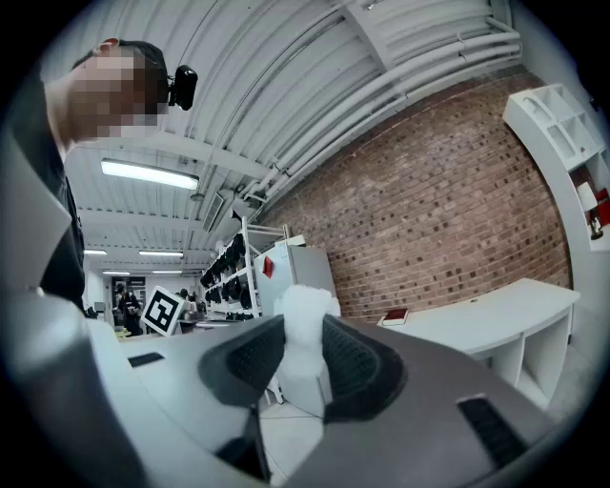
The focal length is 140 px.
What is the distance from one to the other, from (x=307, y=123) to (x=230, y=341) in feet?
6.855

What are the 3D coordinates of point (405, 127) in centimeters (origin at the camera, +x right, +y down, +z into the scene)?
(97.6, -116.6, 101.9)

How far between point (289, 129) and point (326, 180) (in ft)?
2.706

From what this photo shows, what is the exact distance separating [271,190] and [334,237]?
115.6 centimetres

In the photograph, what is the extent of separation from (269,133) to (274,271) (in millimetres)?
1668

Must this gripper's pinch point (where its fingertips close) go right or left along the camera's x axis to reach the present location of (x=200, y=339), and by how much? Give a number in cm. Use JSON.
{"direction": "left", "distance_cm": 4.7}

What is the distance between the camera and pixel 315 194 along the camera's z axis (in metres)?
1.738

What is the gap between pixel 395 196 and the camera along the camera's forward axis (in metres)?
1.118

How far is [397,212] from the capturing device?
1.098 metres

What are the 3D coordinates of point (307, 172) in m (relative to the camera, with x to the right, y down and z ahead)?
(0.001, -0.993, 1.845)

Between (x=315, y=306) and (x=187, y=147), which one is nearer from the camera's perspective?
(x=315, y=306)

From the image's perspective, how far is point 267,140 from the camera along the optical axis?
1.599 metres

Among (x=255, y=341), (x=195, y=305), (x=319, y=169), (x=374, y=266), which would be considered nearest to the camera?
(x=255, y=341)

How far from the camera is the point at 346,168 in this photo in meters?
1.466

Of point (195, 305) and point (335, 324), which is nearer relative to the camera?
point (335, 324)

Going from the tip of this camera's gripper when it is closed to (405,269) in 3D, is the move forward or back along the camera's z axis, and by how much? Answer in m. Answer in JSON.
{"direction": "forward", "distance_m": 0.923}

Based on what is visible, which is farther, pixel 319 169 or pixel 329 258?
pixel 319 169

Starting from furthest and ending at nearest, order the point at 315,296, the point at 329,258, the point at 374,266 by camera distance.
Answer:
1. the point at 329,258
2. the point at 374,266
3. the point at 315,296

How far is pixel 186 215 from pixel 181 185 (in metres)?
1.571

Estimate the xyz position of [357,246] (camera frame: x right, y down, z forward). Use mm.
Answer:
(485, 20, 1330)

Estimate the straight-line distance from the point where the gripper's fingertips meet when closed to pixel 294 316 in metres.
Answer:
0.006

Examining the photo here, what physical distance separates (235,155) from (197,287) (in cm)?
499.3

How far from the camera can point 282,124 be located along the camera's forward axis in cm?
142.2

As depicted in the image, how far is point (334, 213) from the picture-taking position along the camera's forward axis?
5.053ft

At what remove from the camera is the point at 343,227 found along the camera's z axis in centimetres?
145.0

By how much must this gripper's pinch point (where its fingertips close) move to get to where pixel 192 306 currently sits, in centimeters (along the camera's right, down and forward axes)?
(-22.0, 6.9, 11.8)

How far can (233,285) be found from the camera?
4.698ft
